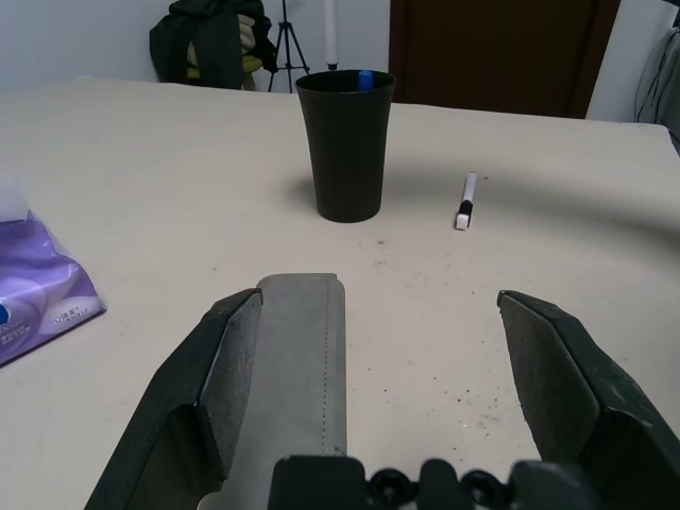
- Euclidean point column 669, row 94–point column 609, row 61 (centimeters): 29
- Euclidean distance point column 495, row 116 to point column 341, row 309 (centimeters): 50
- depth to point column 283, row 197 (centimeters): 42
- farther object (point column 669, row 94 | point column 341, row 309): point column 669, row 94
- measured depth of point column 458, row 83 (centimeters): 205
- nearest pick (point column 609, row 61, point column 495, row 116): point column 495, row 116
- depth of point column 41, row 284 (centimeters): 24
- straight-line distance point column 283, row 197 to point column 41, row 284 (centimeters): 23
